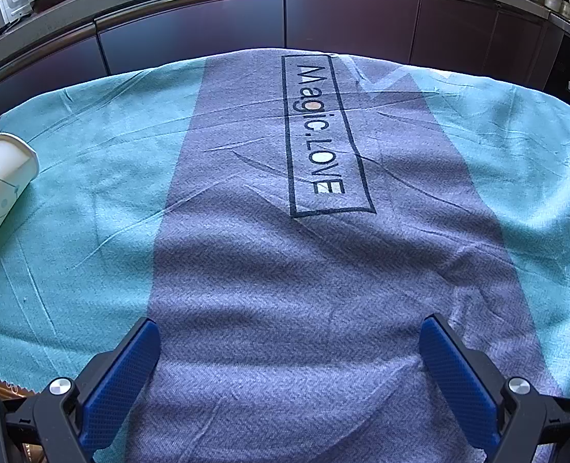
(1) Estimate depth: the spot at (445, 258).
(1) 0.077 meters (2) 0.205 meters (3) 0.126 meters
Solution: 3
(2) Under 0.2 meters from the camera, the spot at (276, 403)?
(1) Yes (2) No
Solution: 1
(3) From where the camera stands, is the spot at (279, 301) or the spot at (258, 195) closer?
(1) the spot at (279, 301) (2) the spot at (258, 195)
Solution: 1
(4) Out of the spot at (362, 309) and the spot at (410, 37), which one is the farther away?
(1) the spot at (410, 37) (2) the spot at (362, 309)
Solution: 1
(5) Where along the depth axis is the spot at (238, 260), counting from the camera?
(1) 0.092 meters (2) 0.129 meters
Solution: 2
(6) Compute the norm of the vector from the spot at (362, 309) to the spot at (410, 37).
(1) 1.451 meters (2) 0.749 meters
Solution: 2
